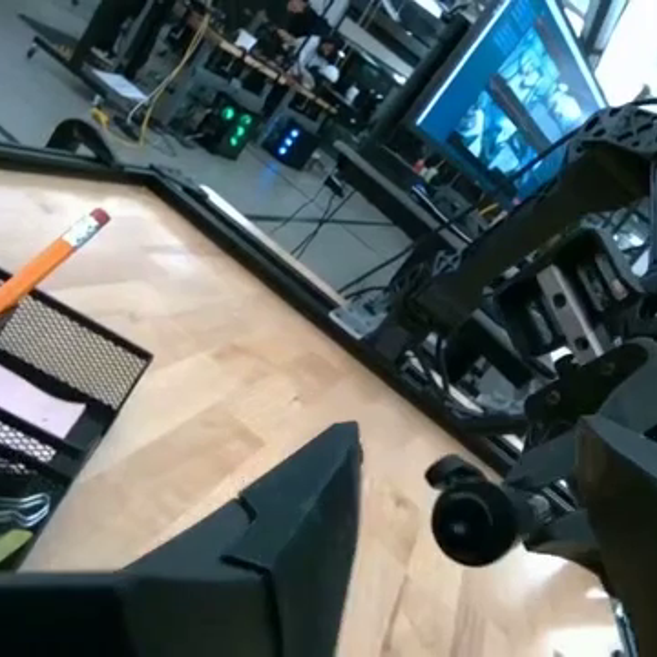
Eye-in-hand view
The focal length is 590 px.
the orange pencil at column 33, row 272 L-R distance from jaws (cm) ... 15.6 left
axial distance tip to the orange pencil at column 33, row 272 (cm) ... 12.3
